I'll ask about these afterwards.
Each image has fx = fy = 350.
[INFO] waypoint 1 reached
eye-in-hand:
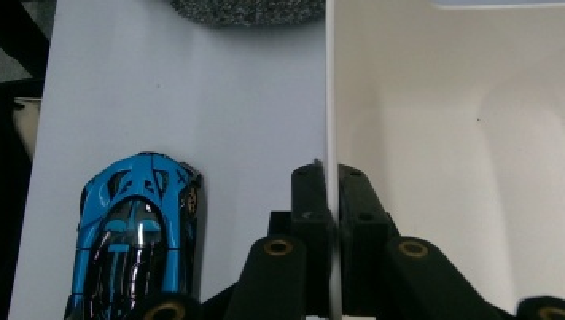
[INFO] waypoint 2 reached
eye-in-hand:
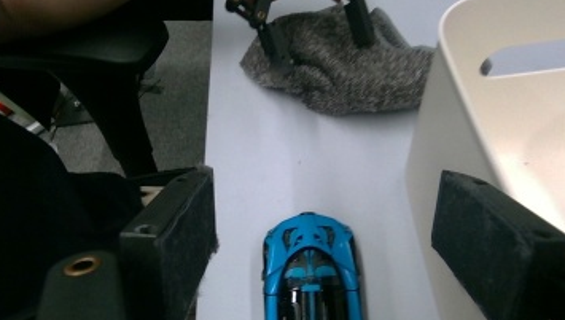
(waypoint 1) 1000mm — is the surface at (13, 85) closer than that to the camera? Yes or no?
yes

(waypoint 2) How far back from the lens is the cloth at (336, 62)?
approximately 306mm

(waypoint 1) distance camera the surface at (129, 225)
approximately 205mm

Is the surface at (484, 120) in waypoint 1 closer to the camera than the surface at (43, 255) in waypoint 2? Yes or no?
yes

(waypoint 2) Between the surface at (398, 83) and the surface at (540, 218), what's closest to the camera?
the surface at (540, 218)

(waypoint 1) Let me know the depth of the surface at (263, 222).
approximately 225mm

